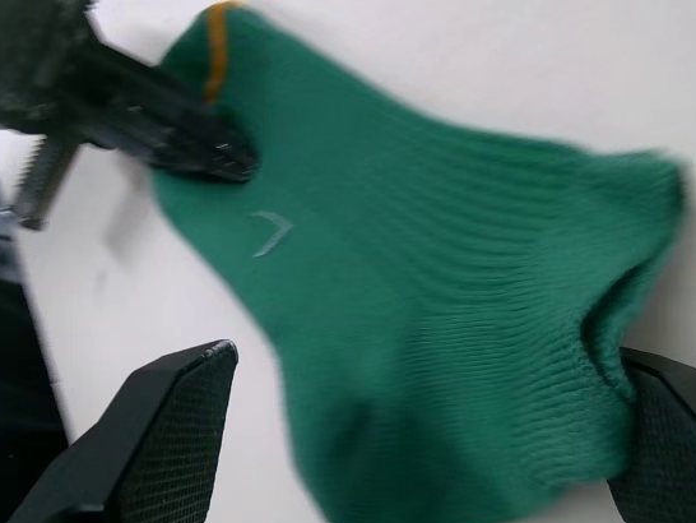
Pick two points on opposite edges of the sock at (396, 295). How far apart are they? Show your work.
Real size ≈ 9.8 cm
Edge pixels: (319, 511), (457, 126)
Size in pixels = sqrt((457 - 319)^2 + (511 - 126)^2) = 409 px
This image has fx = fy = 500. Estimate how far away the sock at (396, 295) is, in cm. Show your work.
Depth = focal length * real size / size in pixels = 500 * 9.8 / 409 = 12.0 cm
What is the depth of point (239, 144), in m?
0.182
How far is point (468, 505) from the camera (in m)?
0.098
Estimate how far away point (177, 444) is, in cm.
7.2
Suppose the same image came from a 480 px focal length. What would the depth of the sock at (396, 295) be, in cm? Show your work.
Depth = focal length * real size / size in pixels = 480 * 9.8 / 409 = 11.5 cm
